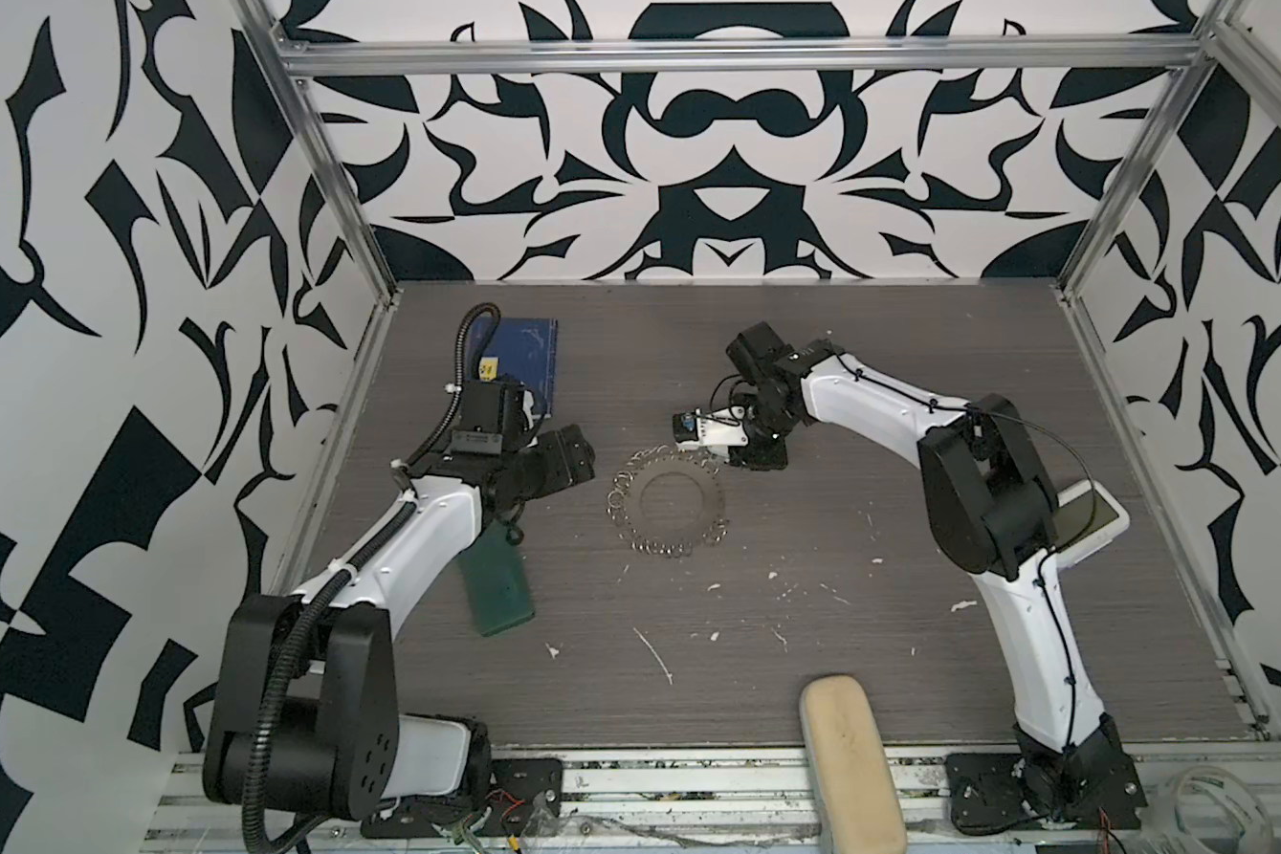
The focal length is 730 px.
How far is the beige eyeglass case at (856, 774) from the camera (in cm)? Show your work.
Edges: (815, 781), (896, 766)
Real size ≈ 8.5 cm
Apparent size = √((896 − 815)² + (781 − 766)²) = 82 px
Distance from the camera = focal length × real size ÷ apparent size = 730 × 8.5 ÷ 82 = 75.7 cm
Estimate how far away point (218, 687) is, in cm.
43.3
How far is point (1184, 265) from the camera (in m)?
1.005
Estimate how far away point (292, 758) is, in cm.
42.1
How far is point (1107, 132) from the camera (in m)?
1.056
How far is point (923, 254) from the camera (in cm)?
123.7
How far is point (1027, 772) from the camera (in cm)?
67.2
